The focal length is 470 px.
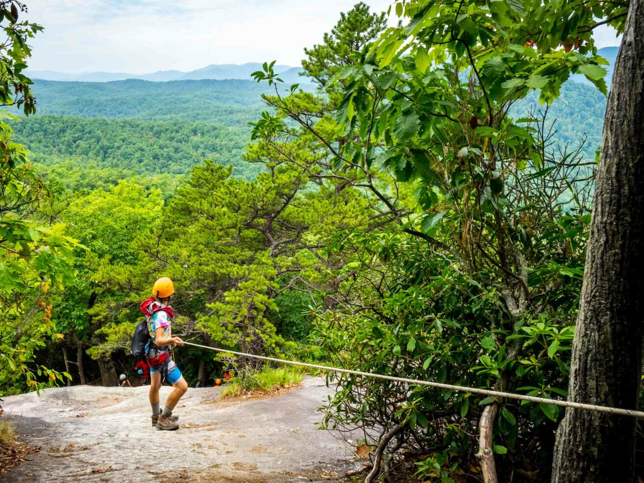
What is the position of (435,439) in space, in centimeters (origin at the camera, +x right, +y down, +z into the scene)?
(80, 138, 328)

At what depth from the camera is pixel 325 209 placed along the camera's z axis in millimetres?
13906

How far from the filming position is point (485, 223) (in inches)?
106

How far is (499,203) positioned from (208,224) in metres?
13.1

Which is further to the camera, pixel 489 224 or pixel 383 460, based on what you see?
pixel 383 460

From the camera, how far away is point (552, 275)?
2.58 meters

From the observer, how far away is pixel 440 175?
2.52 metres

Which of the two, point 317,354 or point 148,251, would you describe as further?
point 148,251

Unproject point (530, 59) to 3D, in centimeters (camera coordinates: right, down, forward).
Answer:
(97, -85, 217)

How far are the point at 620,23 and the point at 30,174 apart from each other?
5.06m

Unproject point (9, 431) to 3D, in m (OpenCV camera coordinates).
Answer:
(-3.28, 2.00, 5.14)

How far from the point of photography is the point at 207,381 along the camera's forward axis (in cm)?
2611

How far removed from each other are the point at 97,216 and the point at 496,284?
2694 centimetres

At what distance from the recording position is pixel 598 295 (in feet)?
5.48

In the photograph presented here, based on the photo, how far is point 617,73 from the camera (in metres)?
1.63

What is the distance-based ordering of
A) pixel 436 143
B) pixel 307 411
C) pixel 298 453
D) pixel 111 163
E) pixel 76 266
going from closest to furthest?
pixel 436 143 < pixel 298 453 < pixel 307 411 < pixel 76 266 < pixel 111 163

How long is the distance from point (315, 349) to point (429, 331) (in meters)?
4.38

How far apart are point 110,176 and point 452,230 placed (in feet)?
175

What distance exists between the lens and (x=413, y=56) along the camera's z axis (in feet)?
7.68

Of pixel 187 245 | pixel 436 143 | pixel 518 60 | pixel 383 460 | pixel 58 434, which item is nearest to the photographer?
pixel 518 60

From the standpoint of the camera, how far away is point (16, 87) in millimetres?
3816

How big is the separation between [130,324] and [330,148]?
1506 centimetres

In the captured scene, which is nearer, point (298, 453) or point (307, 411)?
point (298, 453)
